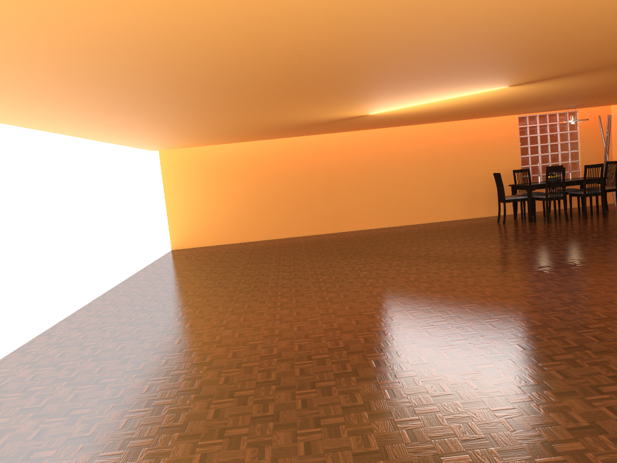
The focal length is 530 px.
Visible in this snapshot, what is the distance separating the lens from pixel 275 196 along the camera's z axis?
9393mm

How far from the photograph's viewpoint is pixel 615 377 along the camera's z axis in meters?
2.49

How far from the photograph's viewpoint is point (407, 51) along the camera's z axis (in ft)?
9.92

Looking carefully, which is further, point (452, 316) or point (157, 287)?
point (157, 287)

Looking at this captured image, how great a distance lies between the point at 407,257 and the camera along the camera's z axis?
6288mm

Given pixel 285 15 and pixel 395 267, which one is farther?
pixel 395 267

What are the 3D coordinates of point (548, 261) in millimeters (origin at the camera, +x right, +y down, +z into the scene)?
(2355, 293, 5242)

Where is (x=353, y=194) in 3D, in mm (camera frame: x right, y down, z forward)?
(804, -655, 9443)

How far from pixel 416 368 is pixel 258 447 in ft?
3.42

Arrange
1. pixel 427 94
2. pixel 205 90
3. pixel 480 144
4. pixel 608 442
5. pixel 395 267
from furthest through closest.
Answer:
pixel 480 144, pixel 395 267, pixel 427 94, pixel 205 90, pixel 608 442

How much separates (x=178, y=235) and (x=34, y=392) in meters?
6.42

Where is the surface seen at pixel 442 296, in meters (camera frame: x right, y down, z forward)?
(1.08, 0.52, 4.31)

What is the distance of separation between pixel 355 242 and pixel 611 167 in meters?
4.32

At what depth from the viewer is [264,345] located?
3.52 metres

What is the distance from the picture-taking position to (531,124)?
9.45 metres

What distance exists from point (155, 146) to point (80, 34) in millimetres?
5919

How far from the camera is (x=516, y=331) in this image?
10.8 feet

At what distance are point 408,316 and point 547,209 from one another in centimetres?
509

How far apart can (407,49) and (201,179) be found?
6.78 m

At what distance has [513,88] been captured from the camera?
5301 millimetres

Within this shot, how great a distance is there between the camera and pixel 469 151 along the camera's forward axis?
9439 millimetres

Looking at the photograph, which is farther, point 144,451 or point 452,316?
point 452,316

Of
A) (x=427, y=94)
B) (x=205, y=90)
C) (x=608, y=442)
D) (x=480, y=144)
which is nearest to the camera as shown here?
(x=608, y=442)
